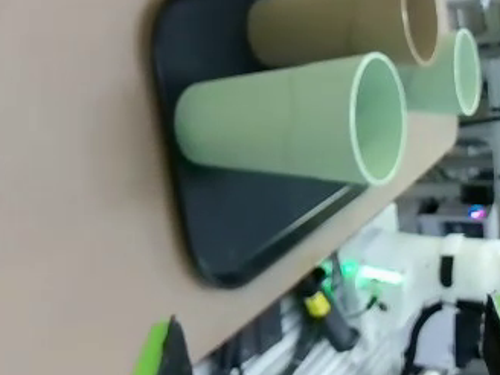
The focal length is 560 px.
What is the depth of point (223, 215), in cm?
46.9
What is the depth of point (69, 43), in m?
0.348
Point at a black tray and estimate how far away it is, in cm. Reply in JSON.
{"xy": [244, 220], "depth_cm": 49.3}
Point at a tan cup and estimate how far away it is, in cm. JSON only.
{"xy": [383, 11], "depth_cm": 41.9}
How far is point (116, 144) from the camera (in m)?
0.381
